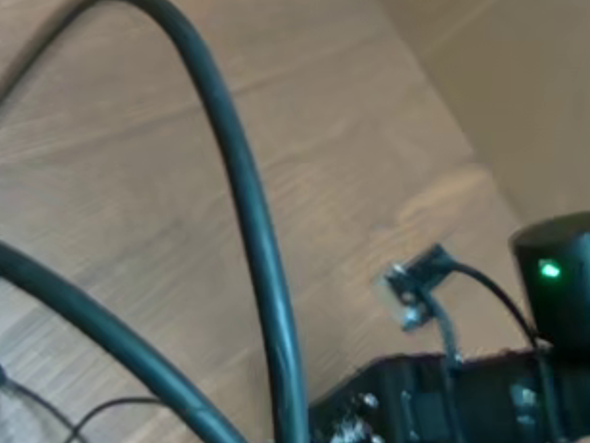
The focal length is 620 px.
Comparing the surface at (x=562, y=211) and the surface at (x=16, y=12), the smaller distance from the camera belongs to the surface at (x=16, y=12).
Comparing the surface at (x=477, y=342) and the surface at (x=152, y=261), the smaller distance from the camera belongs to the surface at (x=152, y=261).
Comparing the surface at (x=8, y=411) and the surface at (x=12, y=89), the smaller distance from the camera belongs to the surface at (x=8, y=411).
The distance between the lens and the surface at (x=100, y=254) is 19.0 inches.
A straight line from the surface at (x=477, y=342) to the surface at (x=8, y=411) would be 20.4 inches long.
